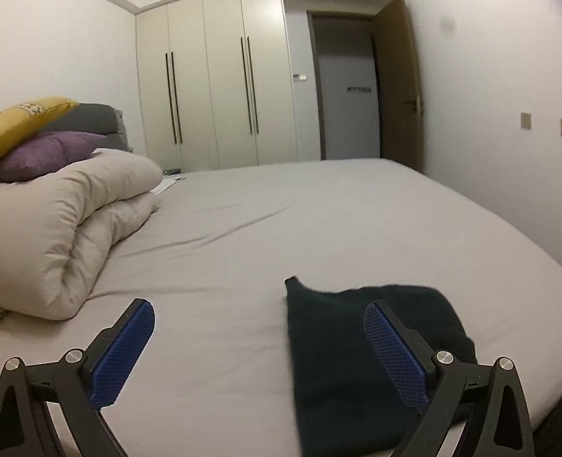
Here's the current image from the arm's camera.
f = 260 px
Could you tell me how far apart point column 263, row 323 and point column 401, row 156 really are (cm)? 320.1 cm.
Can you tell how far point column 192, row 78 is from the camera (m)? 2.127 m.
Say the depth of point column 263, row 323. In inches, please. 15.7 in.
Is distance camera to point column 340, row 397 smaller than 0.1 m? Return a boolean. False
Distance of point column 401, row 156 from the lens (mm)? 2956 mm.
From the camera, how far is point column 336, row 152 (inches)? 147.1 in.
